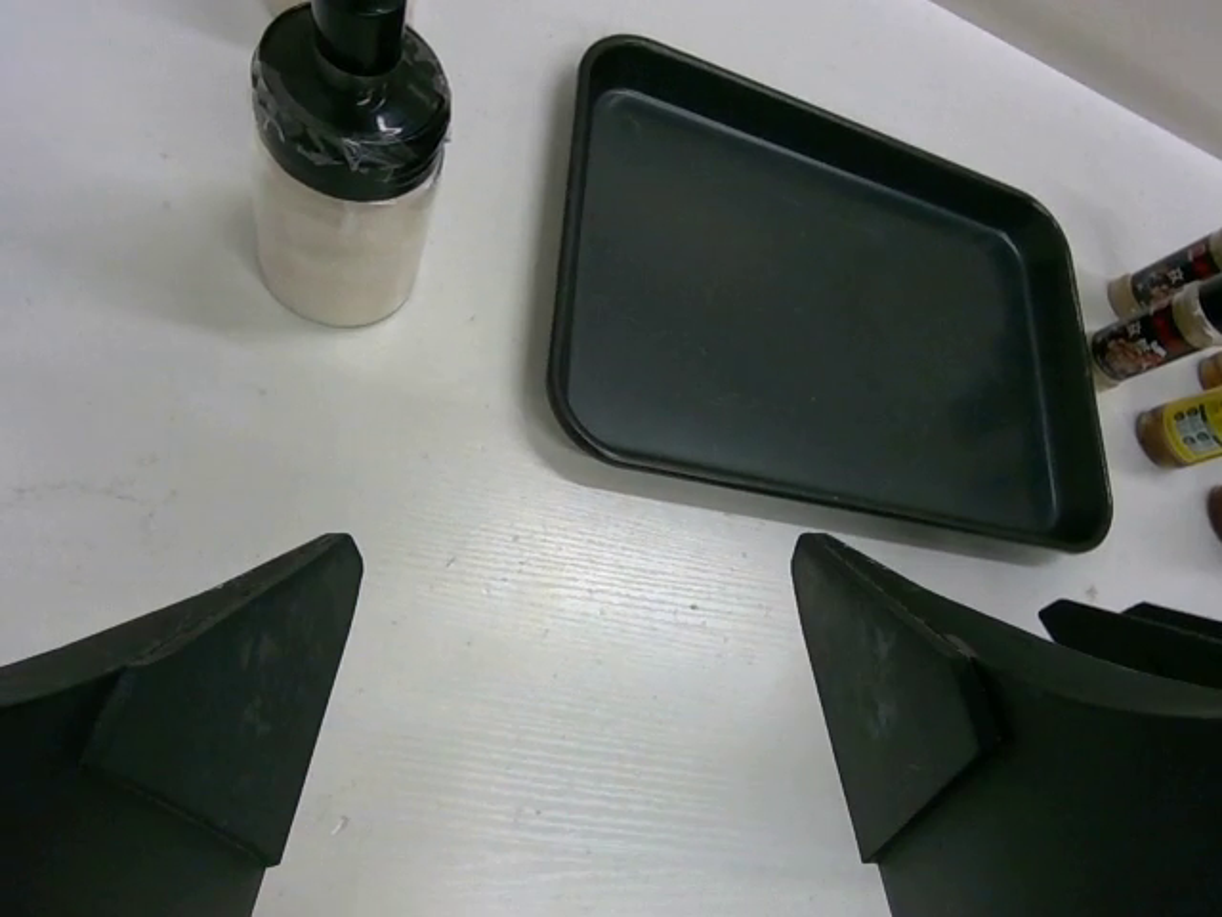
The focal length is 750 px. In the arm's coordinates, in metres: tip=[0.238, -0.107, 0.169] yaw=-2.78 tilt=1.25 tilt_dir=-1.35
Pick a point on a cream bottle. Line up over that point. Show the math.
Cream bottle: pixel (350, 86)
Spot straight below the gripper: (424, 640)
Gap right in the image ≈ -0.054 m
Gap up in the image ≈ 0.138 m
Image right, in the arm's axes = (cos(yaw), sin(yaw)) = (cos(-2.78), sin(-2.78)) = (-0.935, -0.354)
Image up, in the arm's axes = (-sin(yaw), cos(yaw)) = (0.354, -0.935)
Move = gap right × image right + gap up × image up = -0.054 × (-0.935, -0.354) + 0.138 × (0.354, -0.935) = (0.099, -0.110) m
Goal = tip + move = (0.238, -0.107) + (0.099, -0.110) = (0.337, -0.217) m
Length of the move = √(0.099² + (-0.110)²) = 0.148 m
Lined up before the move (within 0.02 m)? 0.148 ≥ 0.02, so no
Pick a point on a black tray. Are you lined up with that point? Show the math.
Black tray: pixel (808, 310)
Spot straight below the gripper: (424, 640)
Gap right in the image ≈ 0.195 m
Gap up in the image ≈ 0.186 m
Image right, in the arm's axes = (cos(yaw), sin(yaw)) = (cos(-2.78), sin(-2.78)) = (-0.935, -0.354)
Image up, in the arm's axes = (-sin(yaw), cos(yaw)) = (0.354, -0.935)
Move = gap right × image right + gap up × image up = 0.195 × (-0.935, -0.354) + 0.186 × (0.354, -0.935) = (-0.116, -0.243) m
Goal = tip + move = (0.238, -0.107) + (-0.116, -0.243) = (0.122, -0.350) m
Length of the move = √((-0.116)² + (-0.243)²) = 0.269 m
Lined up (within 0.02 m)? 0.269 ≥ 0.02, so no
